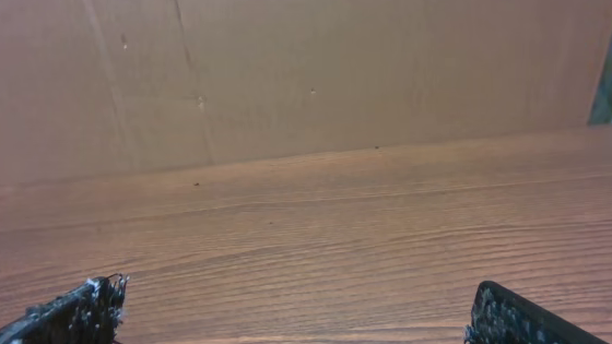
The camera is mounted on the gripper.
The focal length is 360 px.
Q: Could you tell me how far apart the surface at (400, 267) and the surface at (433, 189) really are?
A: Roughly 16.3 cm.
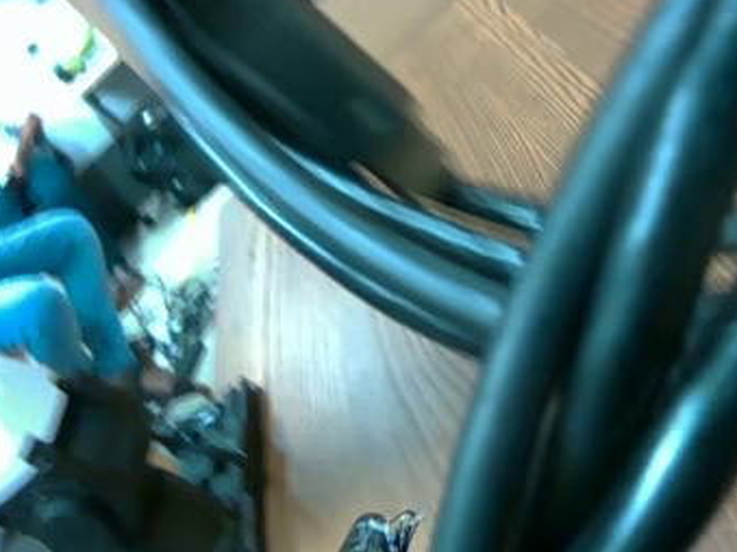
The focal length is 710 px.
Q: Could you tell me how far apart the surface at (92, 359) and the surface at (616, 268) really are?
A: Roughly 192.1 cm.
